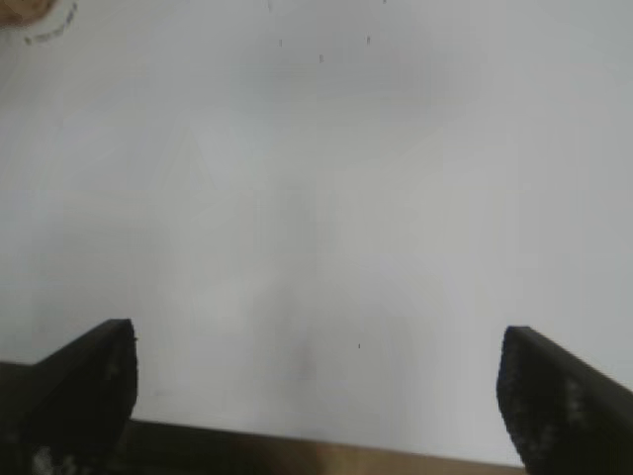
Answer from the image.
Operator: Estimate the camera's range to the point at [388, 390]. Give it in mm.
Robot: about 294 millimetres
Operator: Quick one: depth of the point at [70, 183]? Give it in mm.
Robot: about 338 millimetres
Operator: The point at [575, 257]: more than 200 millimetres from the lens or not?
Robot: yes
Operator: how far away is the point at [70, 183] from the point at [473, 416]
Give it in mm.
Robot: about 290 millimetres
